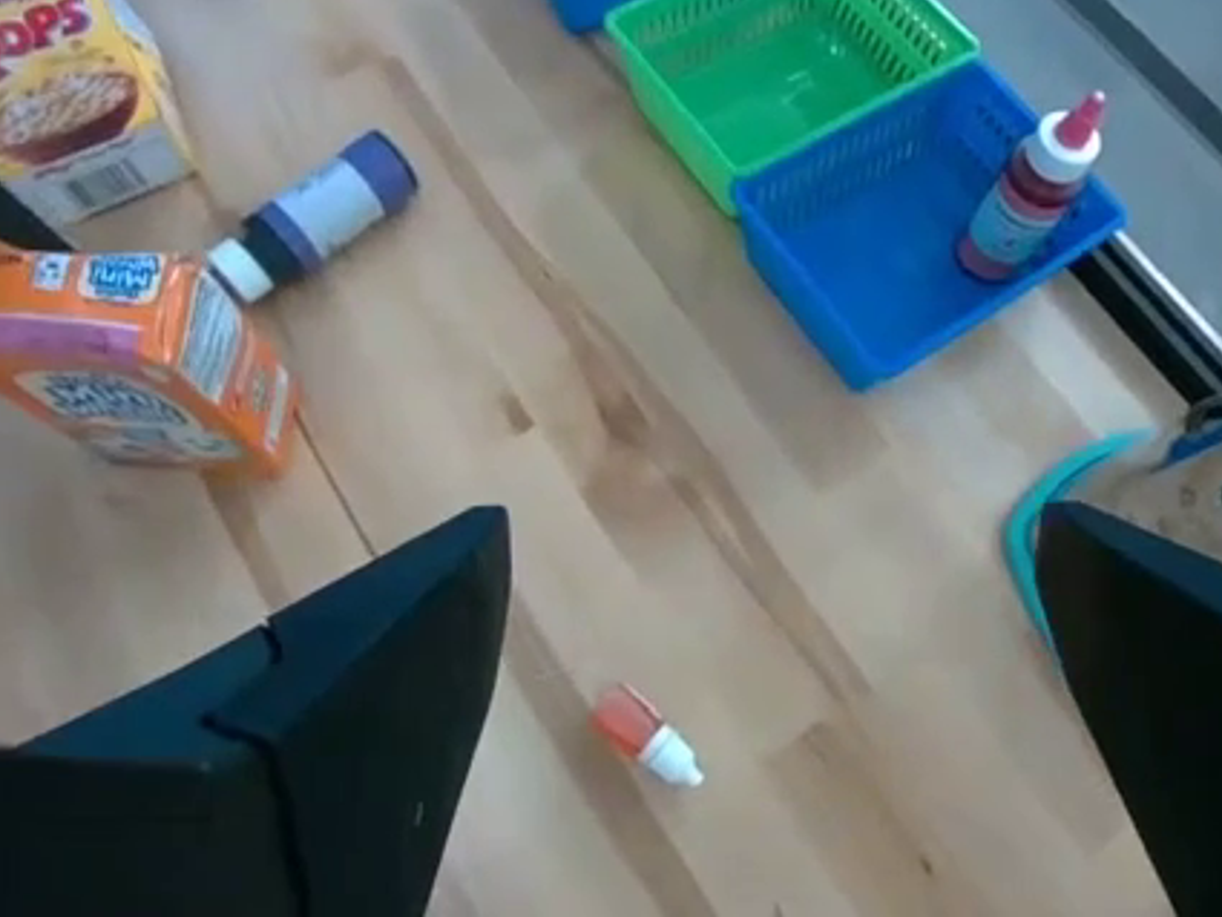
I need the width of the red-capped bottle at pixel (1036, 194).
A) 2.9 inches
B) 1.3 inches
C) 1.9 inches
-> B
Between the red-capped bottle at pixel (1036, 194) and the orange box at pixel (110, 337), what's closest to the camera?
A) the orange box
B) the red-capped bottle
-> A
